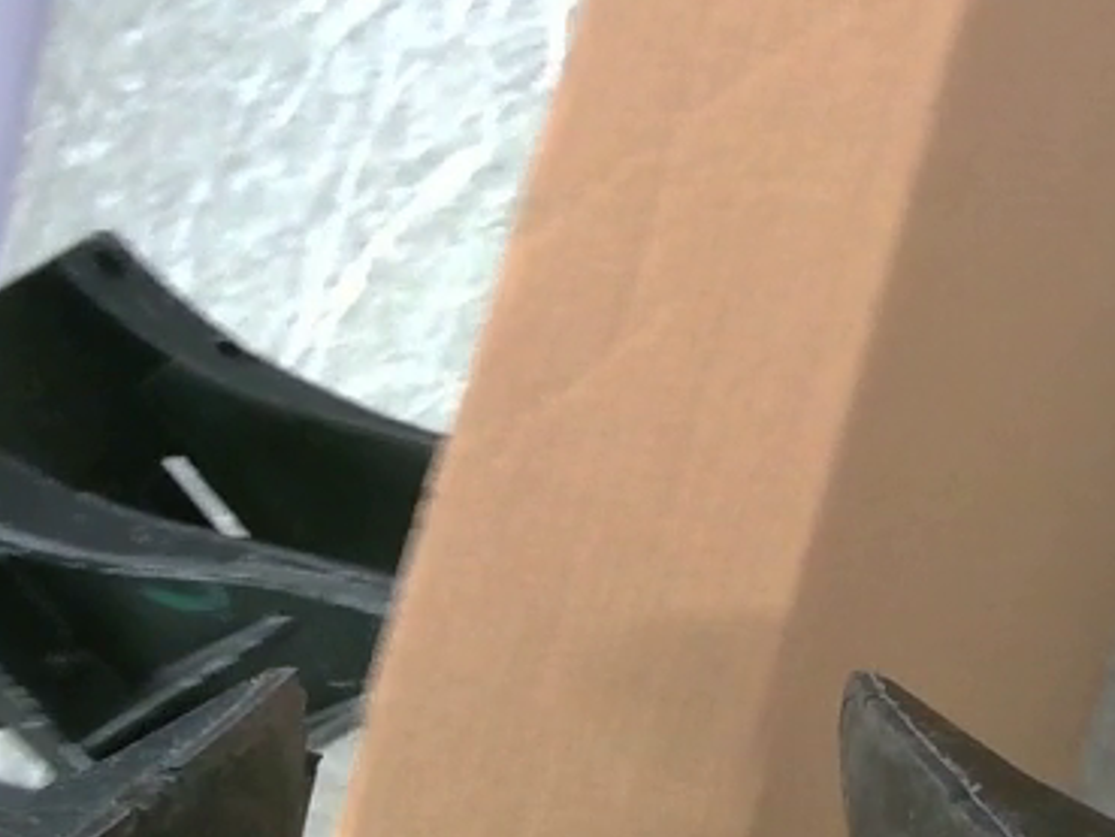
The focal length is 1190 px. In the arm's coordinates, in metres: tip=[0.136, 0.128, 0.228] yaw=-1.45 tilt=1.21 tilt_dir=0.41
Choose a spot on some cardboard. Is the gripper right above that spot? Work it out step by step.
Cardboard: at (895, 173)
Going straight down, the gripper lands at: (711, 726)
Error right in the picture ≈ 0.032 m
Error up in the picture ≈ 0.081 m
Picture right, in the arm's axes = (cos(yaw), sin(yaw)) = (cos(-1.45), sin(-1.45)) = (0.121, -0.993)
Picture up, in the arm's axes = (-sin(yaw), cos(yaw)) = (0.993, 0.121)
Move = error right * picture right + error up * picture up = 0.032 * (0.121, -0.993) + 0.081 * (0.993, 0.121) = (0.084, -0.022) m
New position = tip + move = (0.136, 0.128) + (0.084, -0.022) = (0.220, 0.106) m
Distance to move = sqrt(0.084^2 + (-0.022)^2) = 0.087 m
Lined up (within 0.02 m)? 0.087 >= 0.02, so no
